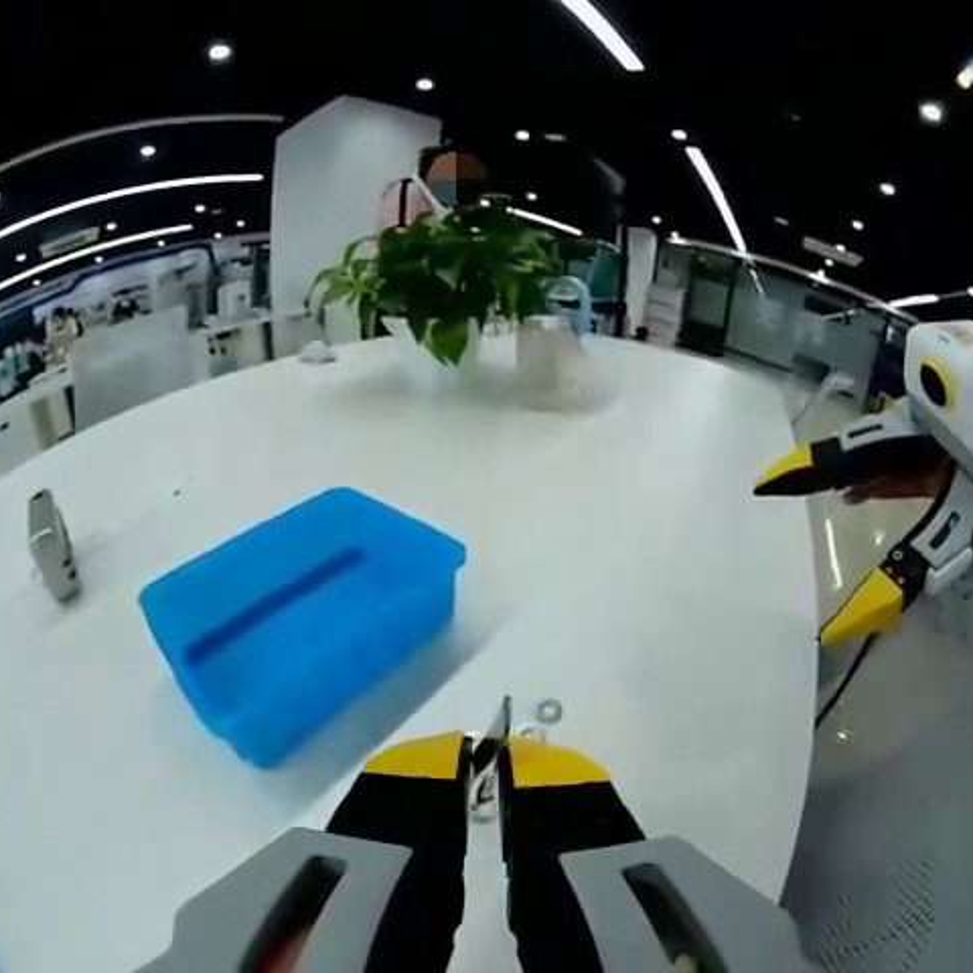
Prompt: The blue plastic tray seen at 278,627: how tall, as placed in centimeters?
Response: 5.2

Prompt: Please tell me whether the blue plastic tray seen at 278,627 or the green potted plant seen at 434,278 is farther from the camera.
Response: green potted plant

